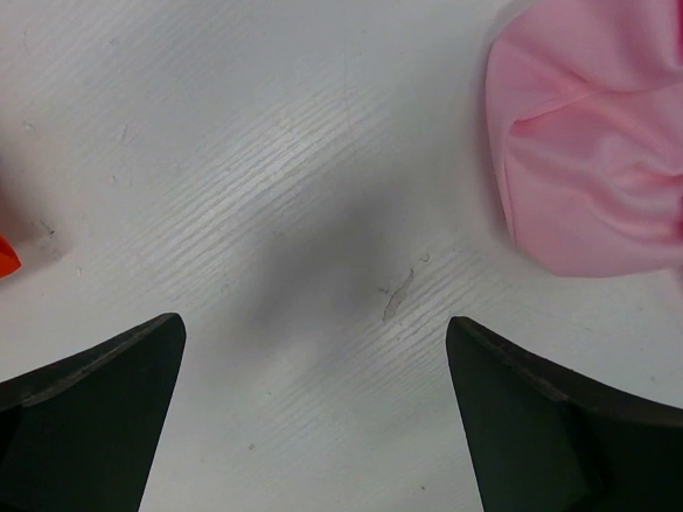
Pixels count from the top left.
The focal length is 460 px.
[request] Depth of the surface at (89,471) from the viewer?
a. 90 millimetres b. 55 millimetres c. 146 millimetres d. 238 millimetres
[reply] a
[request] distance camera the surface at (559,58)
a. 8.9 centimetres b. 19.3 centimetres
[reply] b
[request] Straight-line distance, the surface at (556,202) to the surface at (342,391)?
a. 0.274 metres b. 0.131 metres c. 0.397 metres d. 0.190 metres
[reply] b
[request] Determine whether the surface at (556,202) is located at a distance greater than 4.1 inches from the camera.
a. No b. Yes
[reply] b
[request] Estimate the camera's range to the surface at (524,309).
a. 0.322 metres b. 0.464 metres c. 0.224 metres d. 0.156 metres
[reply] c
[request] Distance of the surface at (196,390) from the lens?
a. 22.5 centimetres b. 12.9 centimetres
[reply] a
